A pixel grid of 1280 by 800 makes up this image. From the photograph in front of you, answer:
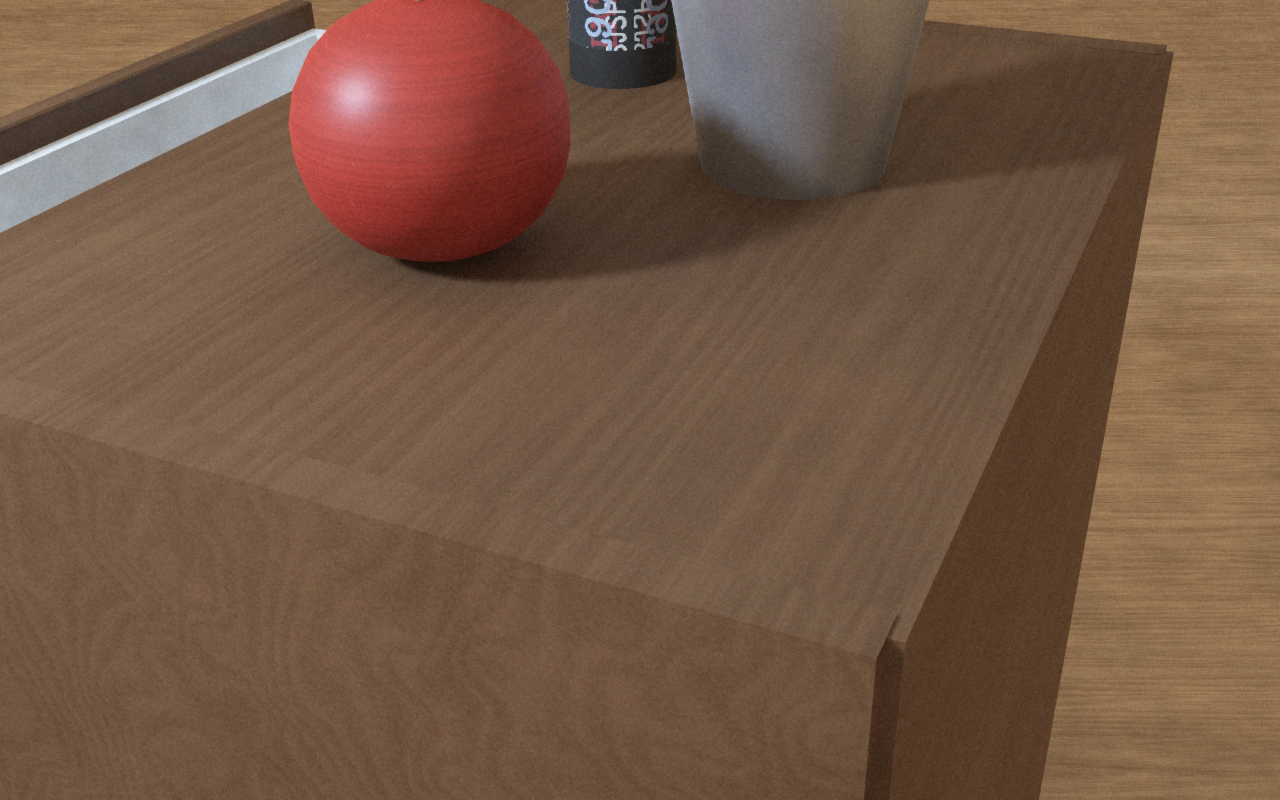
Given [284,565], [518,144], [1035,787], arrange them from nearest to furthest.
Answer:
[284,565] → [518,144] → [1035,787]

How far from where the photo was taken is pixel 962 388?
0.338 m

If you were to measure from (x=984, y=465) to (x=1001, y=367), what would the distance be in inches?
1.80

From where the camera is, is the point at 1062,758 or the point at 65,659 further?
the point at 1062,758

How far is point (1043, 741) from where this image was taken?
711 mm

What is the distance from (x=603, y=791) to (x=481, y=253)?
162 mm

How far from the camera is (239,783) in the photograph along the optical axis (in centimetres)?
36.9

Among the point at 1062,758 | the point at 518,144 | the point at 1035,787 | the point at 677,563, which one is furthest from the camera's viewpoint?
the point at 1062,758

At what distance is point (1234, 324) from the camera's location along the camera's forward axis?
1.378 m

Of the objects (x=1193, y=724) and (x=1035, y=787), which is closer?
(x=1035, y=787)

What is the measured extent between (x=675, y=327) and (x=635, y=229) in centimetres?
6.5

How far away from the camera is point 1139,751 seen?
34.96 inches

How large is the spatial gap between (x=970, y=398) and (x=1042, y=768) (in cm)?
48.4

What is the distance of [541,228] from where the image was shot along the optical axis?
0.425 metres

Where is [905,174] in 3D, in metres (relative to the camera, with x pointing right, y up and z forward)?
(0.087, 0.074, 0.457)

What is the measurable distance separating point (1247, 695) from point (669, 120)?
0.652 meters

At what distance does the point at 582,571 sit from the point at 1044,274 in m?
0.182

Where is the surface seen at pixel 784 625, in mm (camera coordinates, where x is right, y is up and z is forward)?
(27, -43, 263)

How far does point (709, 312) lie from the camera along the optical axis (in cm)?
37.5

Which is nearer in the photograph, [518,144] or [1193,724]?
[518,144]

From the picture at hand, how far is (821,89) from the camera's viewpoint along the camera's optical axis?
0.416 metres

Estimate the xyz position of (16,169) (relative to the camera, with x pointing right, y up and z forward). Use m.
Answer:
(-0.250, 0.093, 0.560)

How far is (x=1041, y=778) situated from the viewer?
0.764 meters
